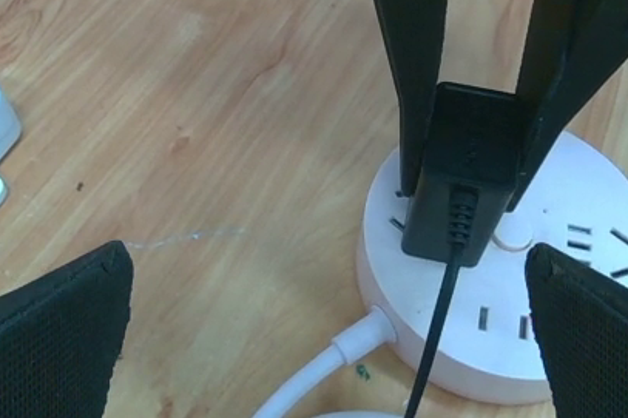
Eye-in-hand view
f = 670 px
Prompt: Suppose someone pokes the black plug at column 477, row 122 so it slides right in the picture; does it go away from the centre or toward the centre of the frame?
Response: away from the centre

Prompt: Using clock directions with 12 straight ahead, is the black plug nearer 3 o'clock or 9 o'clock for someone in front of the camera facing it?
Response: 9 o'clock

